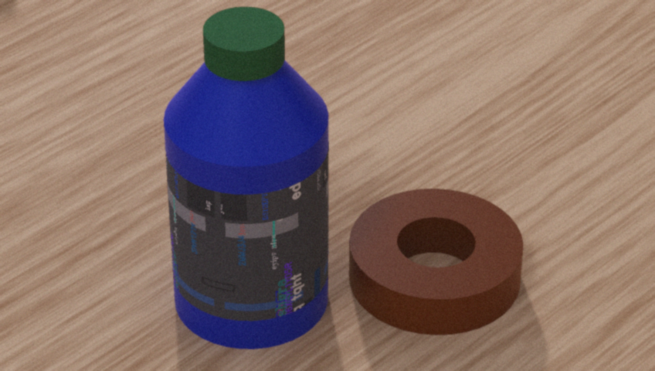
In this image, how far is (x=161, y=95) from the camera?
0.895 m

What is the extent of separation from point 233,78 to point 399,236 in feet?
0.409

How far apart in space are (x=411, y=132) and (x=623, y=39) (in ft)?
0.429

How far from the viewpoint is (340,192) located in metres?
0.837

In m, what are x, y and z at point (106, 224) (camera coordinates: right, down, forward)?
(-0.094, 0.017, 0.819)

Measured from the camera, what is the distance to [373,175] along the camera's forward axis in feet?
2.777

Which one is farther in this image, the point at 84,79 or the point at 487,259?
the point at 84,79

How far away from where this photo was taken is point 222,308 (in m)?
0.746

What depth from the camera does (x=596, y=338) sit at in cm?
76.3

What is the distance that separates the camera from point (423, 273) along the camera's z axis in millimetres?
765

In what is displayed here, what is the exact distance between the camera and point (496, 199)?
83.3cm

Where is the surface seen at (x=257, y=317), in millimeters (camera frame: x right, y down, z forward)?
(-27, 51, 747)

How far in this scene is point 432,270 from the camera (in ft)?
2.513

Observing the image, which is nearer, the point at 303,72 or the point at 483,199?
the point at 483,199

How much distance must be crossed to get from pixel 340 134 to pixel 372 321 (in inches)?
5.01

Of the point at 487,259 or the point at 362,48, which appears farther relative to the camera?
the point at 362,48

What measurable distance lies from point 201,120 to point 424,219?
0.420ft

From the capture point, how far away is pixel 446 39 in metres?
0.933

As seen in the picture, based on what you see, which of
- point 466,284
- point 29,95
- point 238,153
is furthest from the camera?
point 29,95

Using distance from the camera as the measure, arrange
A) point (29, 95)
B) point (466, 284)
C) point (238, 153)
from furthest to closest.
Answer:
point (29, 95) > point (466, 284) > point (238, 153)

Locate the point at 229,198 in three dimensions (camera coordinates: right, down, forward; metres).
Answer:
(-0.036, 0.005, 0.712)

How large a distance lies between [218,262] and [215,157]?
1.94 inches

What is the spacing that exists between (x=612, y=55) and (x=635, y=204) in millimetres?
115
